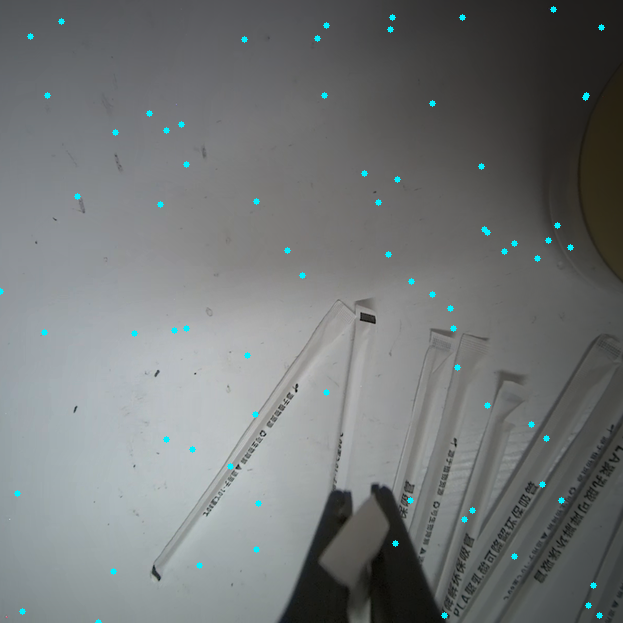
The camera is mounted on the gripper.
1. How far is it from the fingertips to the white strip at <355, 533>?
Roughly 2.1 centimetres.
